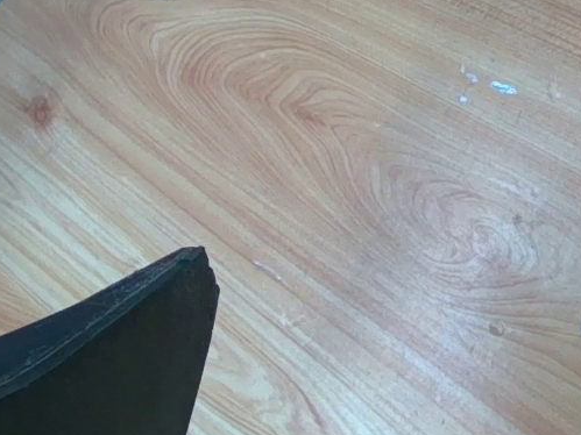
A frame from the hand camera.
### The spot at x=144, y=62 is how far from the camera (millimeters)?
Its depth is about 308 mm.

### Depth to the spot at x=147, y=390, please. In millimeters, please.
About 123 mm from the camera.

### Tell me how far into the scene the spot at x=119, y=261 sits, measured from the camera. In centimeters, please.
About 30.4 cm from the camera.

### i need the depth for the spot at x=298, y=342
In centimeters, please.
The depth is 26.0 cm.

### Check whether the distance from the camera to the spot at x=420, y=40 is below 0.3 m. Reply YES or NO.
YES

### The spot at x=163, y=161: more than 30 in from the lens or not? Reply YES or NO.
NO

